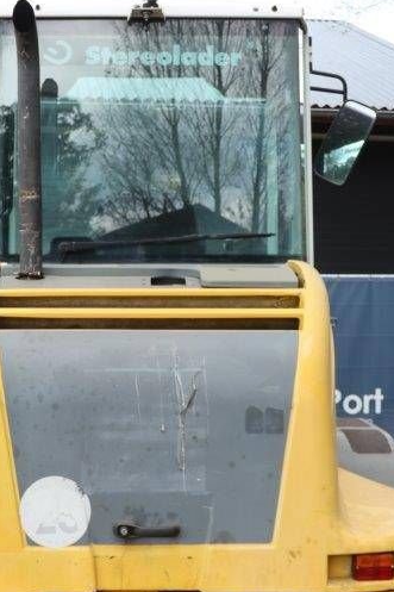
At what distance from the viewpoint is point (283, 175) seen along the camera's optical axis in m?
4.47

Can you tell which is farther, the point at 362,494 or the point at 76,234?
the point at 76,234

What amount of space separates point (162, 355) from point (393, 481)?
1109mm

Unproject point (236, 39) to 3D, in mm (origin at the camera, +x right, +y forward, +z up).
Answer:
(165, 4560, 1096)

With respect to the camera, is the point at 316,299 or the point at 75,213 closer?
the point at 316,299

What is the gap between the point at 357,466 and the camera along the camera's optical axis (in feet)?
13.0

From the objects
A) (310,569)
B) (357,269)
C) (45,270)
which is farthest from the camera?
(357,269)

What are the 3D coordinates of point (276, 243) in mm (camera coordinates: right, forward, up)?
(335, 4424, 219)

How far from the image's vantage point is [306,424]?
3334mm

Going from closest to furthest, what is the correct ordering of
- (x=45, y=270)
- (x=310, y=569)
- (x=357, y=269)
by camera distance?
(x=310, y=569) → (x=45, y=270) → (x=357, y=269)

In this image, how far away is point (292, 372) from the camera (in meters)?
3.43

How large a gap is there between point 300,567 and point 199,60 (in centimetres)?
231

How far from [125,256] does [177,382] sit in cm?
107

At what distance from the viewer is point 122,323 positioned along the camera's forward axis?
3529mm

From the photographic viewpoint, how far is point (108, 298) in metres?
3.61

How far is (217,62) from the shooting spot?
14.9ft

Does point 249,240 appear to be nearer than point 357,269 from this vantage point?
Yes

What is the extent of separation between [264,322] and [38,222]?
101 centimetres

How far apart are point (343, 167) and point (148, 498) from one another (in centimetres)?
217

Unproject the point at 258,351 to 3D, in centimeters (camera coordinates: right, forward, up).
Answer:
(21, 348, -19)

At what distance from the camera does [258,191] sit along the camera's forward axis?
445 cm

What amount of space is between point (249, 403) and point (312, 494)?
14.1 inches

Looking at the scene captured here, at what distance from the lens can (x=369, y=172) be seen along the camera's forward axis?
1621 cm
